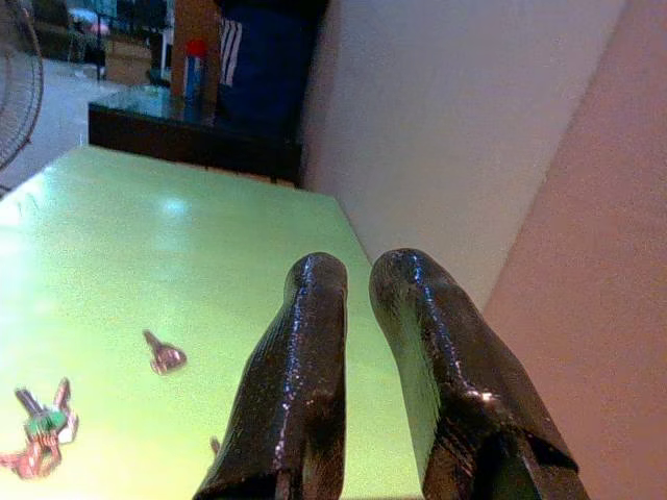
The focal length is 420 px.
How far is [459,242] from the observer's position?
391mm

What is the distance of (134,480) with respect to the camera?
0.809 feet

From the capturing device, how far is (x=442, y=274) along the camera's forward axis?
8.8cm

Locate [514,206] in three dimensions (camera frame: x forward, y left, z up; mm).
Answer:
(328, -140, 29)

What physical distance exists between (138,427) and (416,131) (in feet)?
1.370

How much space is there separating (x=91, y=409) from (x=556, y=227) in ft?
1.110

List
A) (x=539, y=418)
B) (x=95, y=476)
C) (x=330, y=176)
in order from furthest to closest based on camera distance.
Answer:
(x=330, y=176) > (x=95, y=476) > (x=539, y=418)

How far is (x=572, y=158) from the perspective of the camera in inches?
11.02

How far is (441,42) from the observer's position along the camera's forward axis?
0.485 m

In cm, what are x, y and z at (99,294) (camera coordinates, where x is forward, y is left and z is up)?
(38.4, 21.4, -4.6)

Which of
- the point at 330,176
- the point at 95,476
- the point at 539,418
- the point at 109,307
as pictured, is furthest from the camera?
the point at 330,176

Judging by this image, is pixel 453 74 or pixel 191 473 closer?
pixel 191 473

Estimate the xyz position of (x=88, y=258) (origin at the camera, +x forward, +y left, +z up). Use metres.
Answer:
(0.427, 0.250, -0.015)

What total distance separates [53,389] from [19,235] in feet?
0.728

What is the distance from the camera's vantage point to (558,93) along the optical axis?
302mm

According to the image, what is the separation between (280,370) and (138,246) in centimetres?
46.0

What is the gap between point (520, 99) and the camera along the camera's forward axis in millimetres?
340

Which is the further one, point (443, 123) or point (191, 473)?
point (443, 123)

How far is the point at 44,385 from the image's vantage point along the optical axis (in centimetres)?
28.7

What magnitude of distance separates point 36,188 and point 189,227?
0.633ft

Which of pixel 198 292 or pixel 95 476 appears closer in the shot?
pixel 95 476

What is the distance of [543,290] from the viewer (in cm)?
30.9

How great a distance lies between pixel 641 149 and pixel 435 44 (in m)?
0.300
